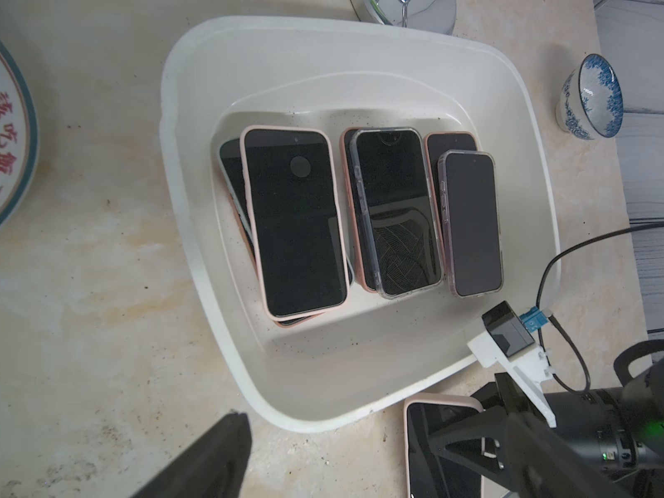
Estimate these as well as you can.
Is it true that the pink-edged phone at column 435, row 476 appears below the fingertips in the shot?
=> Yes.
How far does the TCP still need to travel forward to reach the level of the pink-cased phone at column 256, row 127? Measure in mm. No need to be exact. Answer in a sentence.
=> The approach-axis offset between the TCP and the pink-cased phone at column 256, row 127 is 188 millimeters.
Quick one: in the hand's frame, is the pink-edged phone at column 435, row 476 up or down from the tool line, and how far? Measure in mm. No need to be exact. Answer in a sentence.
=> From the hand camera's perspective, the pink-edged phone at column 435, row 476 is offset from the gripper centerline by 229 millimeters down.
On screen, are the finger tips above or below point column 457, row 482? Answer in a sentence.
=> The finger tips appear above point column 457, row 482 in the photo.
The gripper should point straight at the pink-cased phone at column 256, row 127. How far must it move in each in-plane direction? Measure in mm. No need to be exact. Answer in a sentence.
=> The in-plane displacement between the gripper axis and the pink-cased phone at column 256, row 127 amounts to 91 millimeters to the left and 76 millimeters up.
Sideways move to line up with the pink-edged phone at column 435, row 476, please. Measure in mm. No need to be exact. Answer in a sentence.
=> The lateral move that lines the hand up with the pink-edged phone at column 435, row 476 is 71 millimeters to the right.
